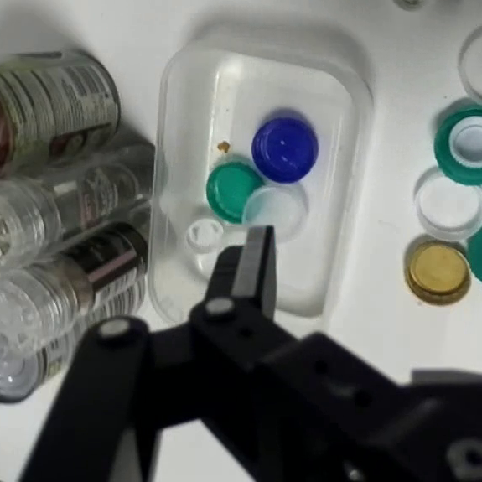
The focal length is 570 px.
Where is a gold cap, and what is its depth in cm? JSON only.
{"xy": [438, 271], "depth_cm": 34.3}
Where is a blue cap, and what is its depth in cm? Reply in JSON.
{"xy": [285, 147], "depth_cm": 34.8}
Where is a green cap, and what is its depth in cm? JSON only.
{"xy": [233, 190], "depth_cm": 36.5}
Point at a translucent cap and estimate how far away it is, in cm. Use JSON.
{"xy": [278, 212], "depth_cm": 37.0}
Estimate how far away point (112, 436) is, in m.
0.08
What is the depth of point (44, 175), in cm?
30.8
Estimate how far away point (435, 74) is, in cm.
31.5
